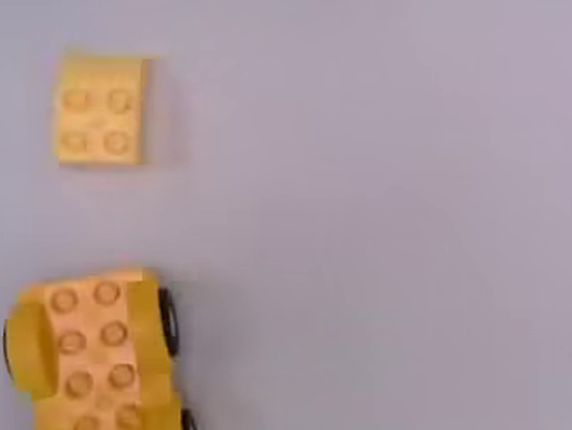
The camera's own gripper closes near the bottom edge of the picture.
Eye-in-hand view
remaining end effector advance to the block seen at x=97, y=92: 7 inches
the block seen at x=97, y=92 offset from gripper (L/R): 3 inches to the left
